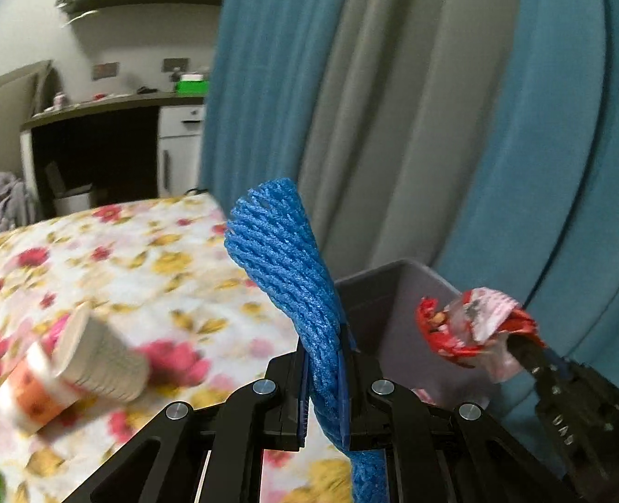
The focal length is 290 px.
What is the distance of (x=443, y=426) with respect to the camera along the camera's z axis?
0.061 metres

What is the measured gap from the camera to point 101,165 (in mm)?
1139

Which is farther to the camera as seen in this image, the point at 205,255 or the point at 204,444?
the point at 205,255

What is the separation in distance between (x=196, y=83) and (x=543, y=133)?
1.568m

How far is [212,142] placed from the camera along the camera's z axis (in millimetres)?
1061

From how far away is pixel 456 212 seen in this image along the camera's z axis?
396 millimetres

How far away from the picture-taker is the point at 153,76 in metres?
1.277

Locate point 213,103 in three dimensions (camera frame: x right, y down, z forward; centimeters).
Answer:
(-39.9, -61.3, 100.3)

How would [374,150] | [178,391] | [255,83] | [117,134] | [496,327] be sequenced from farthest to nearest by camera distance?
[117,134]
[255,83]
[374,150]
[178,391]
[496,327]

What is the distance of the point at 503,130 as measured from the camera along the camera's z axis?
11.82 inches

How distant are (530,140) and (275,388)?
390 mm

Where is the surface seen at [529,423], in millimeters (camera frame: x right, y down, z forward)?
(326, 253, 262)

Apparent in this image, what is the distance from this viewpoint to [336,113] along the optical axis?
42.5 centimetres

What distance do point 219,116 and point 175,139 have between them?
1.036 ft

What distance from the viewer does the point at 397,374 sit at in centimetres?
50.2

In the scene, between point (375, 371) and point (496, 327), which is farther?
point (496, 327)

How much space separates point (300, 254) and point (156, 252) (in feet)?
1.192

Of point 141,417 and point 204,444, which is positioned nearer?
point 204,444

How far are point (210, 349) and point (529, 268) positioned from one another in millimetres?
411

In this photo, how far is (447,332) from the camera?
184 mm

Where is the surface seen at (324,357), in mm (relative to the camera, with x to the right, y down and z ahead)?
(5, 36, 91)

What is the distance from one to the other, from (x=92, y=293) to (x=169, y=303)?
11.9cm

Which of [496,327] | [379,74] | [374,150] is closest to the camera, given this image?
[496,327]
